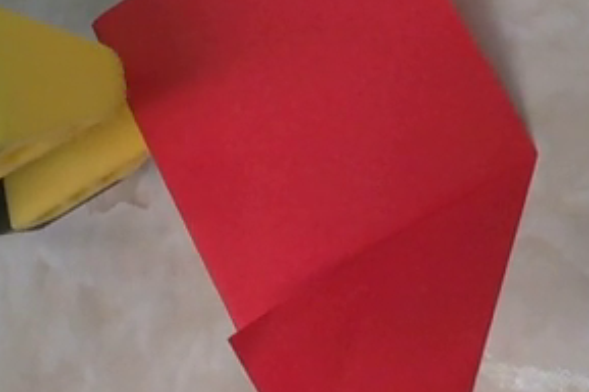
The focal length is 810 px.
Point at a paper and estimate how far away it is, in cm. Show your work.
Location: (343, 150)
Edge pixels: (235, 321), (532, 162)
Apparent size = √((532 - 235)² + (321 - 162)²) = 337 px
True size ≈ 8.9 cm
Depth = focal length · true size / apparent size = 810 · 8.9 / 337 = 21.4 cm
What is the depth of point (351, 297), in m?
0.212
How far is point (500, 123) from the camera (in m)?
0.210
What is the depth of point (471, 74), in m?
0.209
